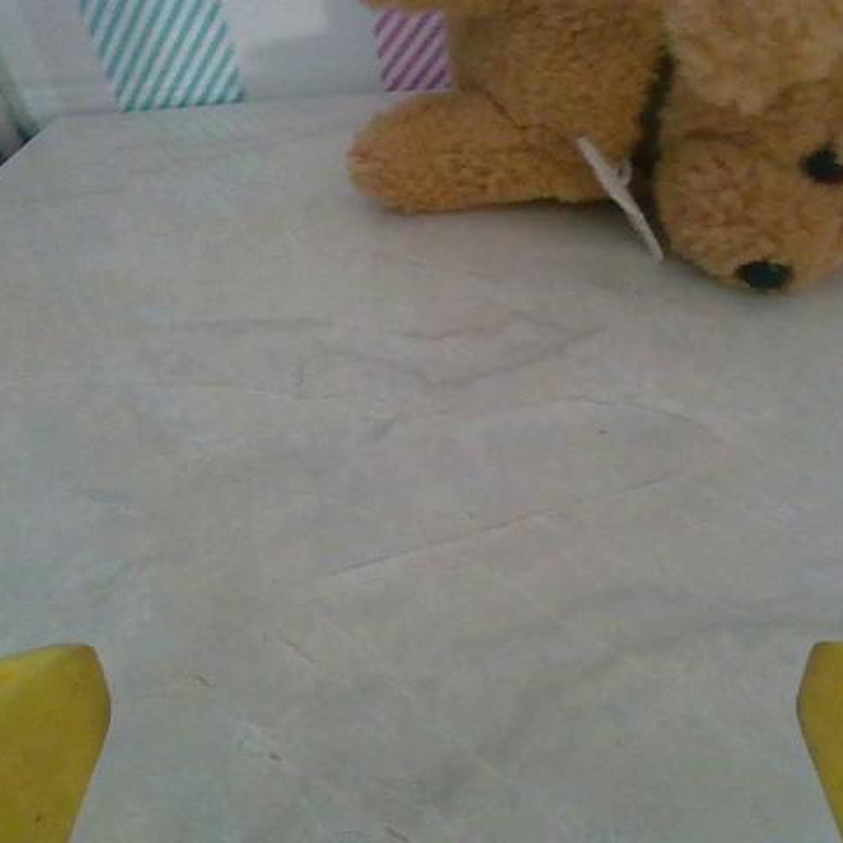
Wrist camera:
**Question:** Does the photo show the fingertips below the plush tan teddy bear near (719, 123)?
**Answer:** Yes.

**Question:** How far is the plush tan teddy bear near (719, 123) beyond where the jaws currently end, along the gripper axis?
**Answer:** About 16.8 cm along the axis.

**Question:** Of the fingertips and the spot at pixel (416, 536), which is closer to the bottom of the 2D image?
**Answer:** The fingertips are closer to the bottom edge than the spot at pixel (416, 536).

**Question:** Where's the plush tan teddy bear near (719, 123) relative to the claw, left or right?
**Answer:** Right, I think.

